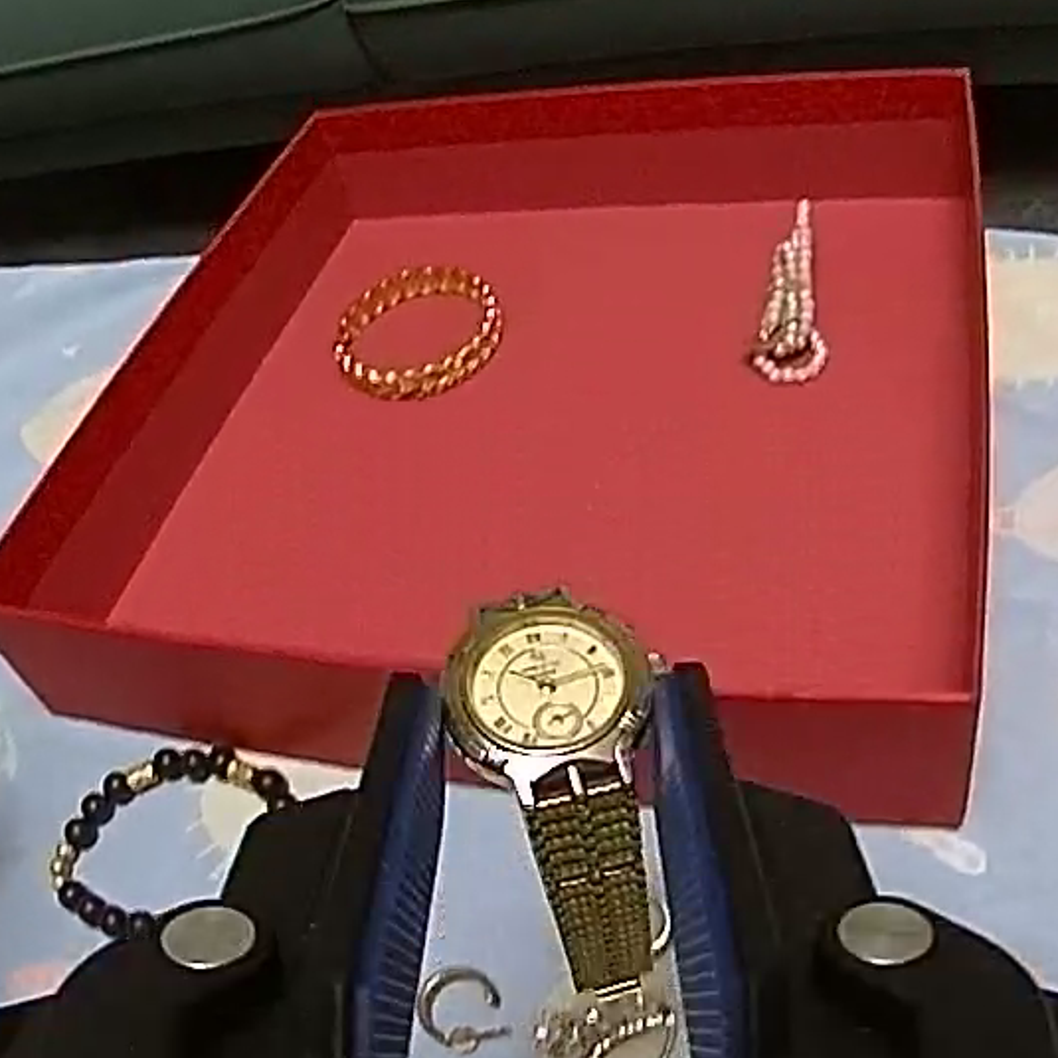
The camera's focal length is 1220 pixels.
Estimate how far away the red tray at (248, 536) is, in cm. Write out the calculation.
True size ~ 25.0 cm
Edge pixels: (114, 379), (987, 452)
Size in the image = sqrt((987 - 114)**2 + (452 - 379)**2) = 876 px
Depth = focal length * true size / size in the image = 1220 * 25.0 / 876 = 34.8 cm
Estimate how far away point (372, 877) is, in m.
0.085
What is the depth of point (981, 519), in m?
0.233
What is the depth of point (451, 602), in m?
0.315
